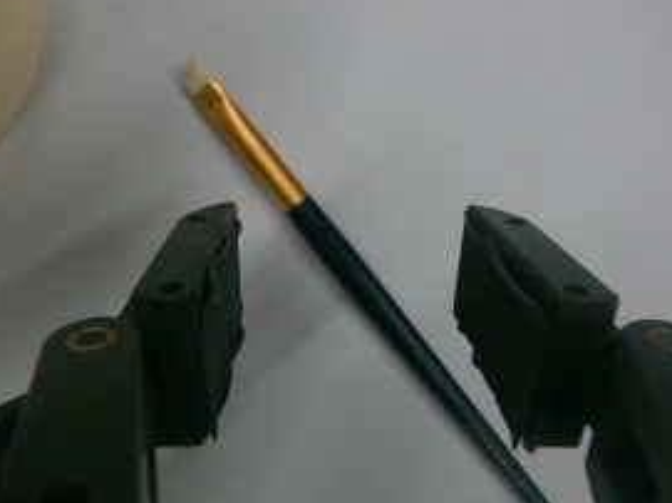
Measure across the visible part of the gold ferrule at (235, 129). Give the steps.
True size ≈ 3.6 cm
Endpoints: (203, 88), (295, 205)
Size in pixels = √((295 - 203)² + (205 - 88)²) = 149 px
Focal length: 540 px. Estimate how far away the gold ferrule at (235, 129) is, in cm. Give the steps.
Depth = focal length × true size / size in pixels = 540 × 3.6 / 149 = 13.0 cm
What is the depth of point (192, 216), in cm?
10.3
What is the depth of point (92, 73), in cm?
12.4
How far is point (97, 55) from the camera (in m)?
0.124
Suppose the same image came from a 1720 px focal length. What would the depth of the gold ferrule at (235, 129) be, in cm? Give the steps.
Depth = focal length × true size / size in pixels = 1720 × 3.6 / 149 = 41.6 cm
